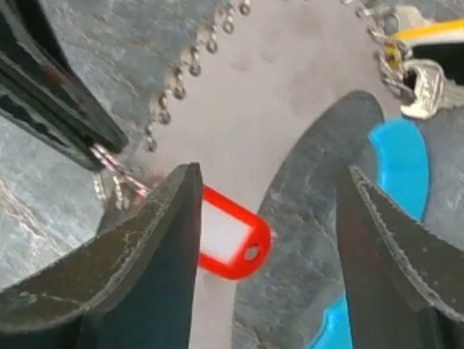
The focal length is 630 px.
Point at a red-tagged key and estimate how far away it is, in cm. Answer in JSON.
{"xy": [236, 234], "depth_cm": 19.9}
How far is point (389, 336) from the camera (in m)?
0.084
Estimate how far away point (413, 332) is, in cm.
6.9
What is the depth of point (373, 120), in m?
0.267
